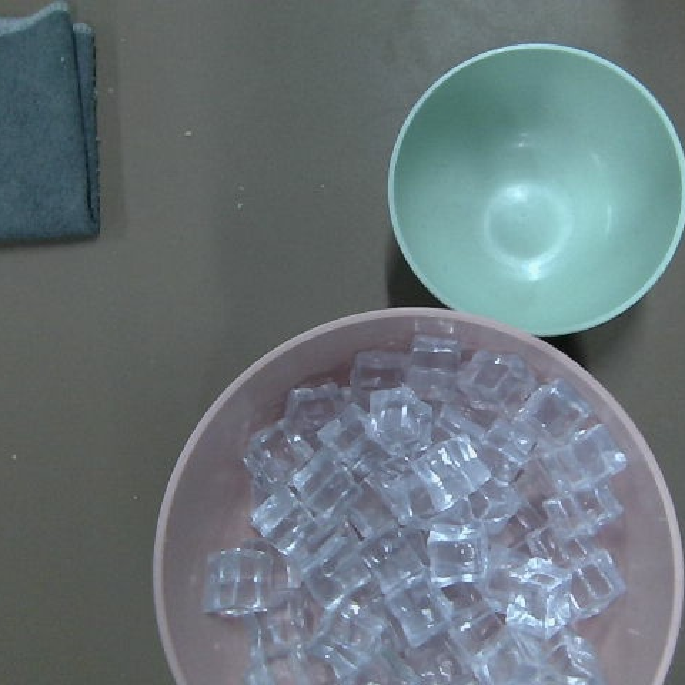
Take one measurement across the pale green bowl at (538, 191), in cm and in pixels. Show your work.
Physical size ~ 13.4 cm
Edges: (396, 141), (681, 230)
Size in the image = sqrt((681 - 396)**2 + (230 - 141)**2) = 299 px
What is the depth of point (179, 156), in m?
0.36
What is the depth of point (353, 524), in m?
0.29
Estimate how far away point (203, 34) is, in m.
0.36
